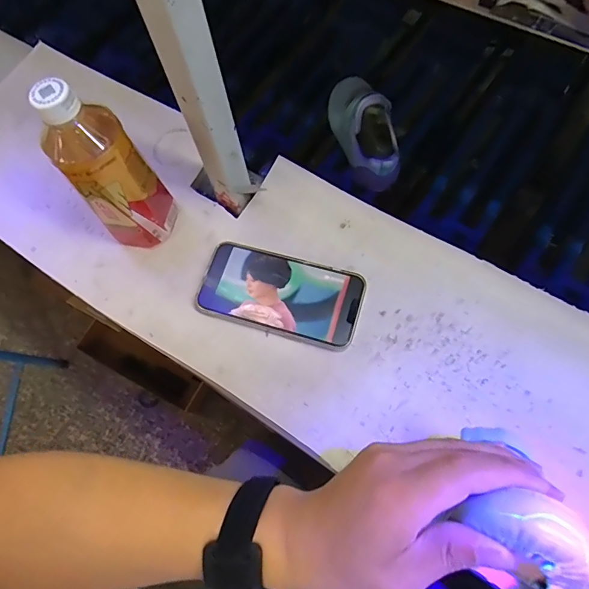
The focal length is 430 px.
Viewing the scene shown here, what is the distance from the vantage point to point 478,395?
1.300 ft

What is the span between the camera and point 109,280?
462 mm

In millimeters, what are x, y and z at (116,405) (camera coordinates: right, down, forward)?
(-473, 294, 1142)

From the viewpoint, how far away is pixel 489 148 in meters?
0.572

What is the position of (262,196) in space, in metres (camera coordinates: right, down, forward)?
(-0.035, -0.109, 0.482)

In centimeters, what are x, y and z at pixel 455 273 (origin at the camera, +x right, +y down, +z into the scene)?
(16.5, -2.1, 43.9)

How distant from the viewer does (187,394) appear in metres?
1.138

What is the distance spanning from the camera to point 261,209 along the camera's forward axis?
0.480 metres

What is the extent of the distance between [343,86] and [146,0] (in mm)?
365

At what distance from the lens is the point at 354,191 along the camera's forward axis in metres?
0.568

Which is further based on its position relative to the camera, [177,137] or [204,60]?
[177,137]

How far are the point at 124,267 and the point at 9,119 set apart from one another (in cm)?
26.9

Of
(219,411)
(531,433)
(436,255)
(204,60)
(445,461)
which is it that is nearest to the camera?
(445,461)

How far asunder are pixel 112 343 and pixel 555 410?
103.9 centimetres

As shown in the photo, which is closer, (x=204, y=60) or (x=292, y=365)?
(x=204, y=60)

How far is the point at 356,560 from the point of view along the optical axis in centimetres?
23.0

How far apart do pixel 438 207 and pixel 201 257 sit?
300mm

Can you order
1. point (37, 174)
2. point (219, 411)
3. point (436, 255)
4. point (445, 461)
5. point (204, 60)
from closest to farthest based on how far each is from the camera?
1. point (445, 461)
2. point (204, 60)
3. point (436, 255)
4. point (37, 174)
5. point (219, 411)

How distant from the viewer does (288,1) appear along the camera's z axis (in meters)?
0.664

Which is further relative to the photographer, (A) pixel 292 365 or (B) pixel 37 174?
(B) pixel 37 174

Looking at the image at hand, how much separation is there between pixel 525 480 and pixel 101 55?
30.57 inches

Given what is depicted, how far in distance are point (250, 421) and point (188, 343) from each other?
0.713 m

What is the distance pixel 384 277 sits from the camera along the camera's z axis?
443 mm
